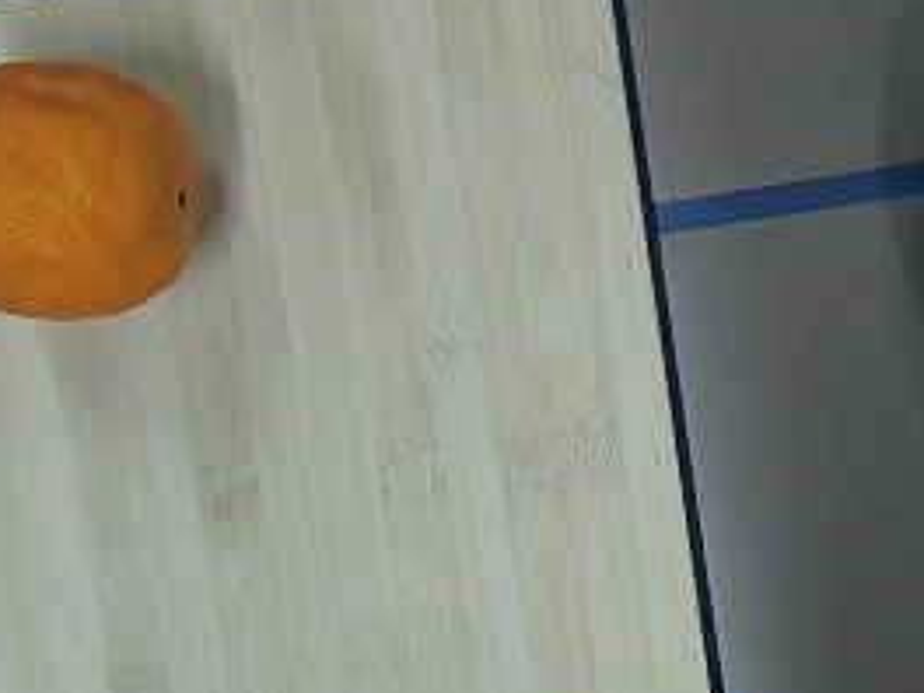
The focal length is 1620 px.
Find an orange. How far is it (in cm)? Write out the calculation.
Location: (57, 173)
Edges: (57, 64), (57, 316)
Apparent span = 316 - 64 = 252 px
Physical span ≈ 7.0 cm
Depth = focal length · physical span / apparent span = 1620 · 7.0 / 252 = 45.0 cm
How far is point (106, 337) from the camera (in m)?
0.510
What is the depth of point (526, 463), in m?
0.513
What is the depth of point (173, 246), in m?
0.470
